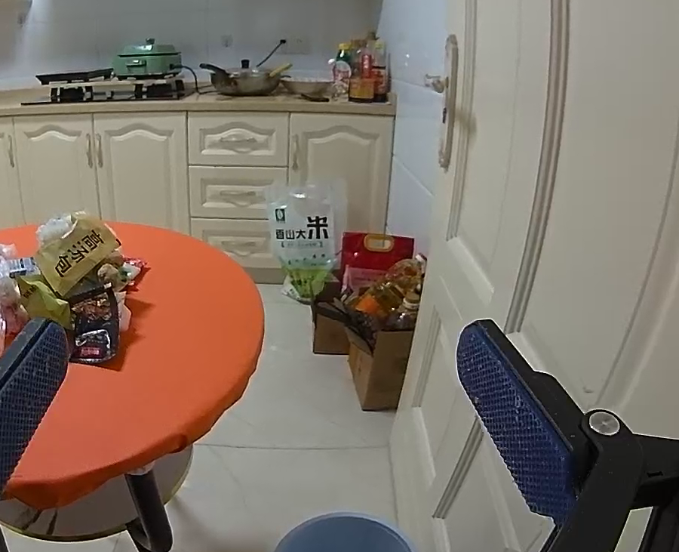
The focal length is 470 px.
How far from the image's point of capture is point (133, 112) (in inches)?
65.11

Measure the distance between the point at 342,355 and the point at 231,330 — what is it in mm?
1173

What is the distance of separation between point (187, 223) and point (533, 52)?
5.403ft

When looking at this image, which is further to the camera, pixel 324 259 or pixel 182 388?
pixel 324 259

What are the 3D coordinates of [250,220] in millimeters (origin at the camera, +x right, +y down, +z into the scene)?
(-366, -227, 1896)

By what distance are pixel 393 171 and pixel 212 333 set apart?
4.791ft

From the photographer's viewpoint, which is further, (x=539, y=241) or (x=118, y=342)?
(x=539, y=241)

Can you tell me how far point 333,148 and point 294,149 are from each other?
153mm

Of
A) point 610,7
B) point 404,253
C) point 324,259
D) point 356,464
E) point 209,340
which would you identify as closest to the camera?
point 610,7

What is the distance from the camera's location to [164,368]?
0.426 meters

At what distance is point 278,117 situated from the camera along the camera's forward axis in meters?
1.717

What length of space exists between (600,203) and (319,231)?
146.1 centimetres

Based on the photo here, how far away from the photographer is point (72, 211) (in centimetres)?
181.2

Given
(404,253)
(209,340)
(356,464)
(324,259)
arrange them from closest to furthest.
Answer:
(209,340), (356,464), (404,253), (324,259)

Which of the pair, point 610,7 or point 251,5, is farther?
point 251,5

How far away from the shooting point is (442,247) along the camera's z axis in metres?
0.890

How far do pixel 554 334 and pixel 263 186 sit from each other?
151.5 cm

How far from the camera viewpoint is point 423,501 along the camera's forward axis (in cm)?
86.6

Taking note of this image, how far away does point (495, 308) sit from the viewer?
0.628 m

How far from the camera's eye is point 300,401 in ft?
4.655

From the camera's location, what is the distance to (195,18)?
1991 mm

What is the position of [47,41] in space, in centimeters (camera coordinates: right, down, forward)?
(-157.1, -123.4, 192.1)

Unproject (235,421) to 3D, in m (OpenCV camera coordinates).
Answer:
(-0.287, 0.437, 1.306)
